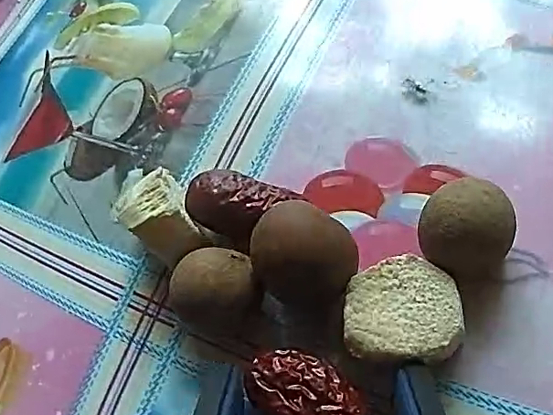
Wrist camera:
Suppose the frame were flipped horizontally; would the beige crumbly chunk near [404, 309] then be leftward of the date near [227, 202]?
Options: yes | no
yes
If a tape measure were stretched from the date to the beige crumbly chunk, which way would it unroll in the image, left or right?
Options: left | right
right
In a Cartesian frame with y pointing up over the image, would subtracting the y of the beige crumbly chunk from the y of the date give a positive or negative number?
Options: positive | negative
positive
